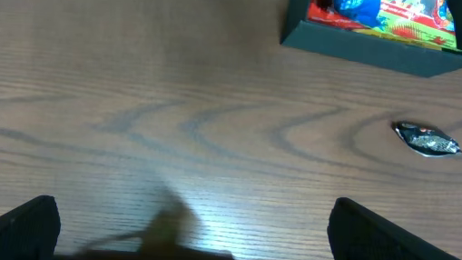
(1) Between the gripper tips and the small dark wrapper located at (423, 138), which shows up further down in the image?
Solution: The gripper tips are further down in the image.
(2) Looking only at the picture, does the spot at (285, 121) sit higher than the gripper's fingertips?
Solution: Yes.
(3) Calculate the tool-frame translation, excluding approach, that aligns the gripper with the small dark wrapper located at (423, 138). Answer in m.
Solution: Move 0.296 m right and 0.126 m down.
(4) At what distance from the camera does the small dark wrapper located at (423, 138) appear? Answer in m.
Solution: I'd estimate 0.371 m.
